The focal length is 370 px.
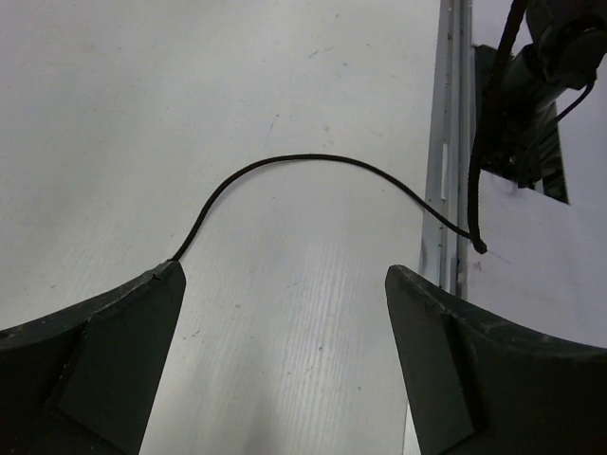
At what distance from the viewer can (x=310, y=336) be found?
266 millimetres

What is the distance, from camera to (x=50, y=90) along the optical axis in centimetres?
30.6

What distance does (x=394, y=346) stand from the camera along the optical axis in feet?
0.907

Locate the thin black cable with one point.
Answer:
(313, 156)

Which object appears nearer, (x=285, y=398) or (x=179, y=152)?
(x=285, y=398)

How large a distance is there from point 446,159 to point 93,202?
32.6 centimetres

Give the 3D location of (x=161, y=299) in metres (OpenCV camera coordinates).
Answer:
(-0.047, 0.024, 0.129)

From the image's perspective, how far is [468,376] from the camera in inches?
3.10

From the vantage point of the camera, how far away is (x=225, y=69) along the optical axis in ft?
1.185

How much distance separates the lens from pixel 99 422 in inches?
3.52

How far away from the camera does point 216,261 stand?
0.900ft

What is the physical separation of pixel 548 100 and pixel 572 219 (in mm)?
128

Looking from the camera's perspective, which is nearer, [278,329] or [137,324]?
[137,324]

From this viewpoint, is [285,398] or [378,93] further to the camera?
[378,93]

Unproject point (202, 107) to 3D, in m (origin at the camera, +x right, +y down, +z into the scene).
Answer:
(-0.085, -0.111, 0.334)

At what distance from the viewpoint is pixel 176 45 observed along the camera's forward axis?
361mm

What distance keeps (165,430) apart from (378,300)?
172 millimetres

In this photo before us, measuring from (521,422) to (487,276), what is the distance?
29.0cm
